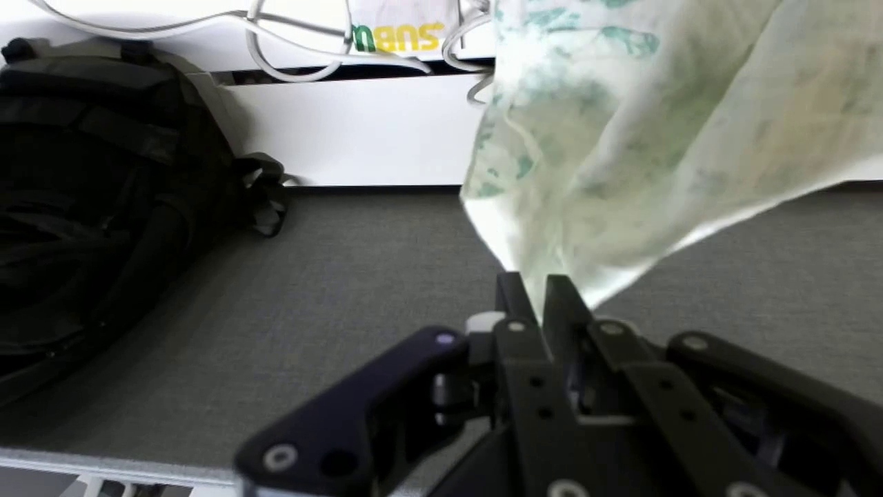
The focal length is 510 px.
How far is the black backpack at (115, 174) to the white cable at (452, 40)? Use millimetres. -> 401
